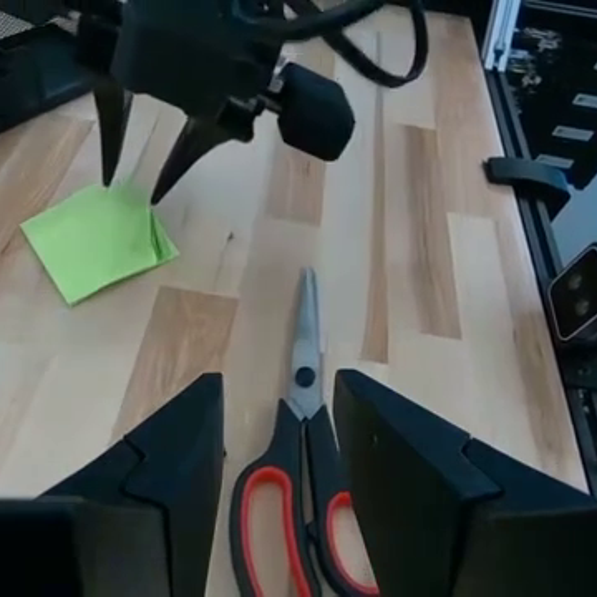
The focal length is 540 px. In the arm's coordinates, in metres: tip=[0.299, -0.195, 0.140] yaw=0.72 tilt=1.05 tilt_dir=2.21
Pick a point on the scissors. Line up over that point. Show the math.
Scissors: at (302, 422)
Where the gripper would land: (209, 580)
Offset right in the picture ≈ 0.043 m
Offset up in the picture ≈ 0.072 m
Picture right, in the arm's axes = (cos(yaw), sin(yaw)) = (cos(0.72), sin(0.72)) = (0.752, 0.659)
Picture up, in the arm's axes = (-sin(yaw), cos(yaw)) = (-0.659, 0.752)
Move = offset right × picture right + offset up × picture up = 0.043 × (0.752, 0.659) + 0.072 × (-0.659, 0.752) = (-0.015, 0.082) m
Goal = tip + move = (0.299, -0.195) + (-0.015, 0.082) = (0.284, -0.113) m
Distance to move = √((-0.015)² + 0.082²) = 0.083 m
Lined up already (within 0.02 m)? 0.083 ≥ 0.02, so no
